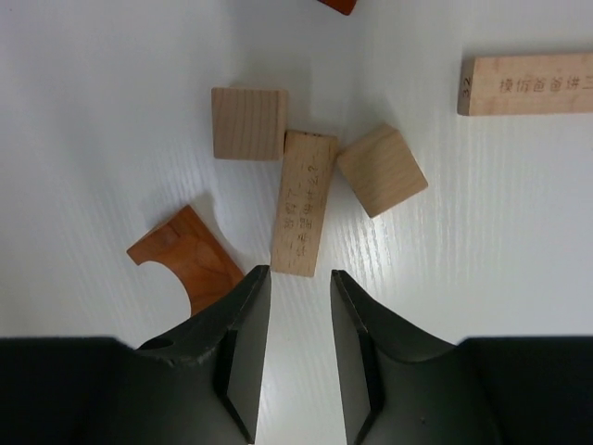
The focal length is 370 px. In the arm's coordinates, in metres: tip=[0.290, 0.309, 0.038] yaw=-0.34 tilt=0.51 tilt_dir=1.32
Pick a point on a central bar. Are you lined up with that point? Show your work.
Central bar: at (304, 203)
Where the gripper would land: (301, 239)
Gap right in the picture ≈ 0.002 m
Gap up in the picture ≈ 0.020 m
Picture right, in the arm's axes = (cos(yaw), sin(yaw)) = (cos(-0.34), sin(-0.34)) = (0.943, -0.333)
Picture up, in the arm's axes = (-sin(yaw), cos(yaw)) = (0.333, 0.943)
Move = gap right · picture right + gap up · picture up = 0.002 · (0.943, -0.333) + 0.020 · (0.333, 0.943) = (0.009, 0.018) m
Target = tip + move = (0.290, 0.309) + (0.009, 0.018) = (0.299, 0.327) m
Length of the move = √(0.009² + 0.018²) = 0.02012 m
Lined up (within 0.02 m)? 0.02012 ≥ 0.02, so no
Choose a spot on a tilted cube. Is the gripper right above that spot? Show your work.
Tilted cube: at (382, 171)
Where the gripper would land: (301, 239)
Gap right in the picture ≈ 0.036 m
Gap up in the picture ≈ 0.040 m
Picture right, in the arm's axes = (cos(yaw), sin(yaw)) = (cos(-0.34), sin(-0.34)) = (0.943, -0.333)
Picture up, in the arm's axes = (-sin(yaw), cos(yaw)) = (0.333, 0.943)
Move = gap right · picture right + gap up · picture up = 0.036 · (0.943, -0.333) + 0.040 · (0.333, 0.943) = (0.047, 0.026) m
Target = tip + move = (0.290, 0.309) + (0.047, 0.026) = (0.337, 0.335) m
Length of the move = √(0.047² + 0.026²) = 0.054 m
Lined up (within 0.02 m)? 0.054 ≥ 0.02, so no
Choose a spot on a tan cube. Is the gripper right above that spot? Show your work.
Tan cube: at (248, 122)
Where the gripper would land: (301, 239)
Gap right in the picture ≈ -0.022 m
Gap up in the picture ≈ 0.060 m
Picture right, in the arm's axes = (cos(yaw), sin(yaw)) = (cos(-0.34), sin(-0.34)) = (0.943, -0.333)
Picture up, in the arm's axes = (-sin(yaw), cos(yaw)) = (0.333, 0.943)
Move = gap right · picture right + gap up · picture up = -0.022 · (0.943, -0.333) + 0.060 · (0.333, 0.943) = (-0.001, 0.064) m
Target = tip + move = (0.290, 0.309) + (-0.001, 0.064) = (0.289, 0.373) m
Length of the move = √((-0.001)² + 0.064²) = 0.064 m
Lined up (within 0.02 m)? 0.064 ≥ 0.02, so no
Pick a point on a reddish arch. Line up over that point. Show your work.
Reddish arch: at (188, 258)
Where the gripper would land: (301, 239)
Gap right in the picture ≈ -0.063 m
Gap up in the picture ≈ -0.013 m
Picture right, in the arm's axes = (cos(yaw), sin(yaw)) = (cos(-0.34), sin(-0.34)) = (0.943, -0.333)
Picture up, in the arm's axes = (-sin(yaw), cos(yaw)) = (0.333, 0.943)
Move = gap right · picture right + gap up · picture up = -0.063 · (0.943, -0.333) + (-0.013) · (0.333, 0.943) = (-0.064, 0.009) m
Target = tip + move = (0.290, 0.309) + (-0.064, 0.009) = (0.226, 0.318) m
Length of the move = √((-0.064)² + 0.009²) = 0.065 m
Lined up before the move (within 0.02 m)? 0.065 ≥ 0.02, so no
